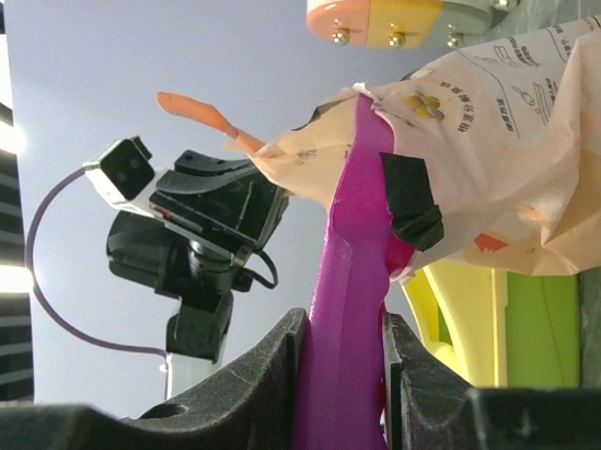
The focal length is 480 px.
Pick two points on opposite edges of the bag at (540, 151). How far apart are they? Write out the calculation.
Real size ≈ 12.6 cm
Edge pixels: (512, 36), (570, 272)
Size in pixels = √((570 - 512)² + (272 - 36)²) = 243 px
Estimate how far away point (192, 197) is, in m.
0.396
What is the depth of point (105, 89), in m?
0.920
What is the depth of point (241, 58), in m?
0.922
